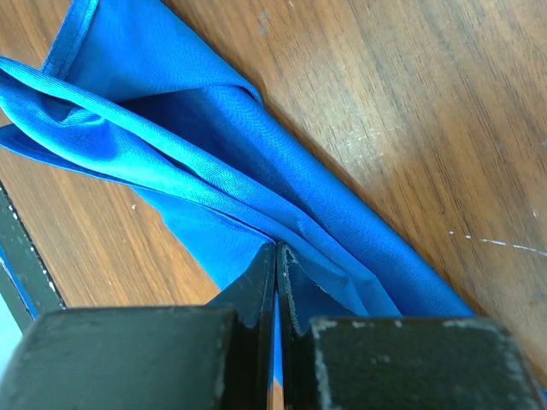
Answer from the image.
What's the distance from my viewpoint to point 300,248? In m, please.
0.135 meters
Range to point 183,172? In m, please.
0.129 meters
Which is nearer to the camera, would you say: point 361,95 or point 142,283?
point 361,95
